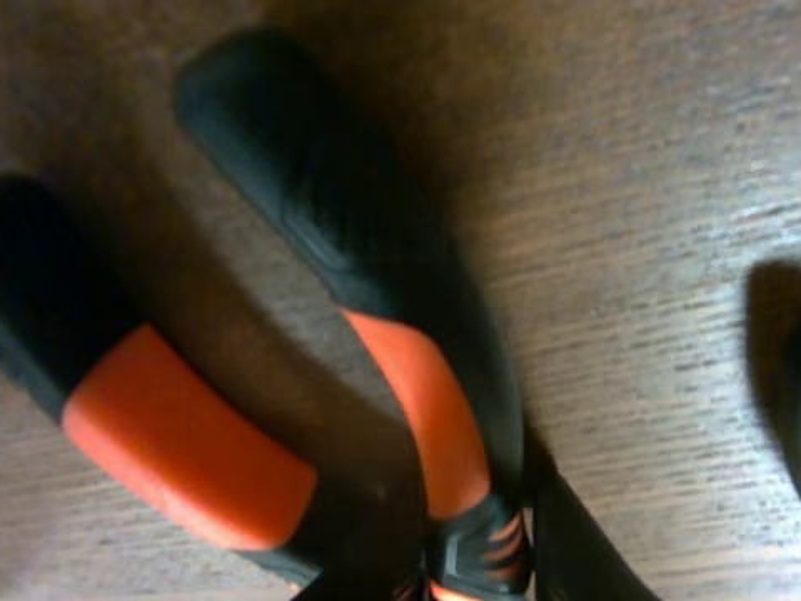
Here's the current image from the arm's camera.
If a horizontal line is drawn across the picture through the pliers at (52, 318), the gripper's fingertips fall below it.
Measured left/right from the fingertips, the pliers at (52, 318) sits 5.6 cm to the left.
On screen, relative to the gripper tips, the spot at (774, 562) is lower.
